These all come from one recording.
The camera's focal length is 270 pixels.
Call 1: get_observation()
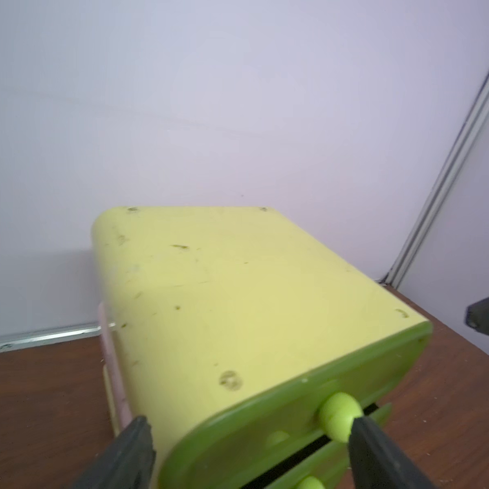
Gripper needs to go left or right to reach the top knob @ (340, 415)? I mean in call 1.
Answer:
right
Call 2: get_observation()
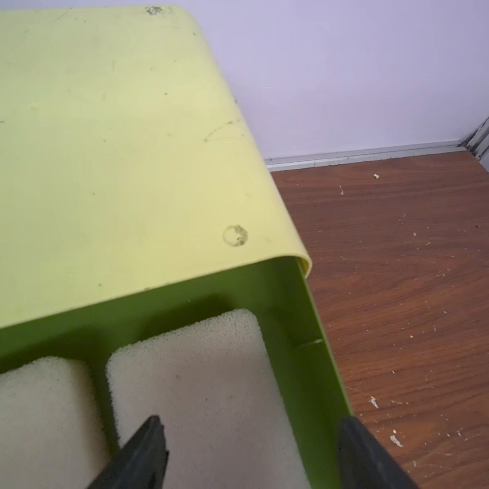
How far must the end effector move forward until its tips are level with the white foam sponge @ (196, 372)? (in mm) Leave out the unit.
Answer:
24
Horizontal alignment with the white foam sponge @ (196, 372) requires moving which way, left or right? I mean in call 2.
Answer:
left
